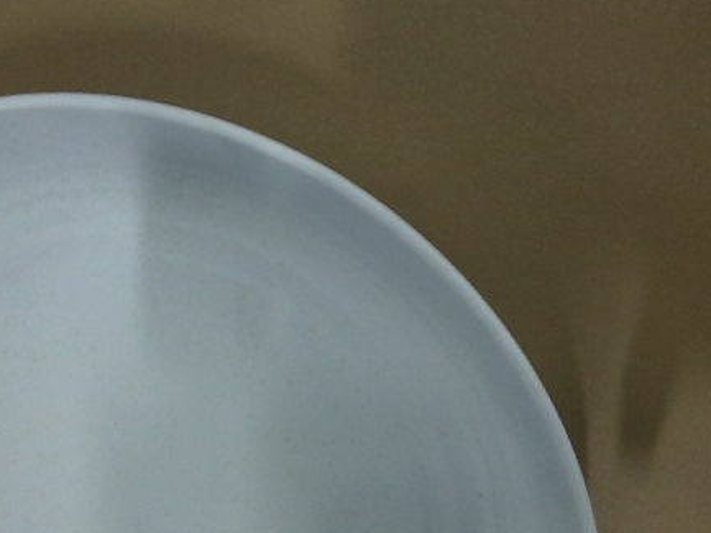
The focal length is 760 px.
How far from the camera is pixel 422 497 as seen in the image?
186 mm

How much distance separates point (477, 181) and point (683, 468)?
8.5 cm

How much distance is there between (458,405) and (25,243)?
11.2 centimetres

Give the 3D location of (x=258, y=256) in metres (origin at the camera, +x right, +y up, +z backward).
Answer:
(-0.023, 0.002, -0.177)

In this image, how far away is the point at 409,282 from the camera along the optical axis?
16.0 centimetres

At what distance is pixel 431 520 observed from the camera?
0.187 m

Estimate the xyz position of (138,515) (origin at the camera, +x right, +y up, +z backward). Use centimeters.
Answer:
(-5.7, -6.6, -20.3)

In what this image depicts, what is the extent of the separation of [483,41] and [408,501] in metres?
0.110

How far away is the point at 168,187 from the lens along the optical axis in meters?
0.172

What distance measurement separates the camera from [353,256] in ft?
0.543

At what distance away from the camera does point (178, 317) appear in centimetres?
18.8

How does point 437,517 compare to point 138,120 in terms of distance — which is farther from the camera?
point 437,517

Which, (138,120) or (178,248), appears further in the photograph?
(178,248)

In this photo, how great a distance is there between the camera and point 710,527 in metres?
0.186

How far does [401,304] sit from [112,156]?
0.072m

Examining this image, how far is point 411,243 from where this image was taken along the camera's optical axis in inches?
5.94

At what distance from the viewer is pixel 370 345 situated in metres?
0.178

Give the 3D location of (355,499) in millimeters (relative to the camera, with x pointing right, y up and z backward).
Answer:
(0, -58, -192)

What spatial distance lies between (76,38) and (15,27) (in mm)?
16

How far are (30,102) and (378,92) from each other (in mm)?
75
